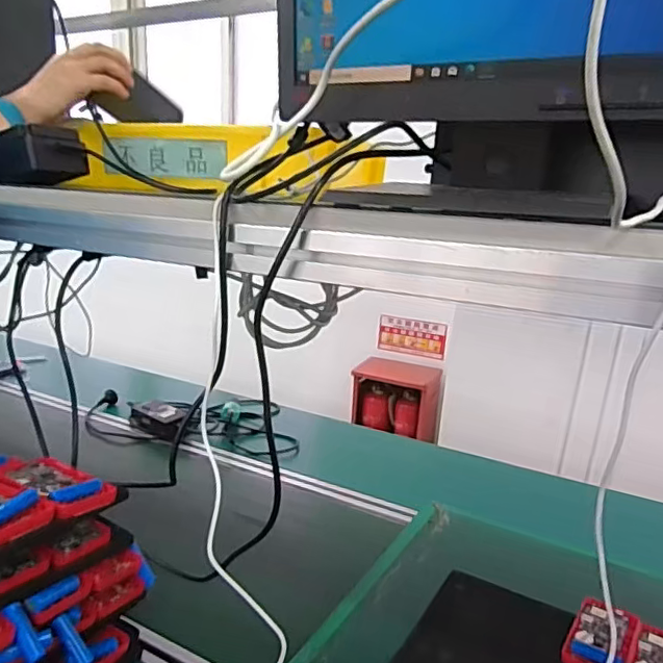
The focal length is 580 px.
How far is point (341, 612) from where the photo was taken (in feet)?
2.22

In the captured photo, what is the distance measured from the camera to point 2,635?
43.7 cm

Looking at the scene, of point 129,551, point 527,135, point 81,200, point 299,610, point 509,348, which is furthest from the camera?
point 509,348

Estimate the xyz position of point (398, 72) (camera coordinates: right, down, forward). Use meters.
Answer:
(0.050, -0.195, 0.478)

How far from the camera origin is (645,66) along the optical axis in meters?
0.40

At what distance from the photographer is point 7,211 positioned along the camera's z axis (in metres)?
0.65

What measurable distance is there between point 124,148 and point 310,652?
65.7cm

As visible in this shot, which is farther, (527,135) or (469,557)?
(469,557)

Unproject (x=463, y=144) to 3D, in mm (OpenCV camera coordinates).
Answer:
(105, -146, 493)

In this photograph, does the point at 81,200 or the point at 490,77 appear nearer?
the point at 490,77

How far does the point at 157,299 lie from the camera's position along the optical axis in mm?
1616

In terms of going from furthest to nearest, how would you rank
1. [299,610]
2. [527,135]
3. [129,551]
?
[299,610] > [129,551] > [527,135]

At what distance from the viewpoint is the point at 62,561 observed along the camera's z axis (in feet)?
1.69

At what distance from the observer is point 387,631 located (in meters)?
0.64

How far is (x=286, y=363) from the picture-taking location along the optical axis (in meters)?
2.49

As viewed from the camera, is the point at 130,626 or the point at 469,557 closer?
the point at 130,626

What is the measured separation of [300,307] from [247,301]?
0.249 ft

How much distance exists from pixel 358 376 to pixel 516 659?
1890 mm

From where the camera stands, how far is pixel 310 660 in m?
0.59

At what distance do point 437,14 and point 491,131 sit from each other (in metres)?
0.09

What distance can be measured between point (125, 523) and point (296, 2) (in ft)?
2.81

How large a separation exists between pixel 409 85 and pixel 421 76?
1.1 cm

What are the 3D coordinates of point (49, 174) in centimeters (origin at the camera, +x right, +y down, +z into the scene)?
(-31.6, -16.9, 66.9)
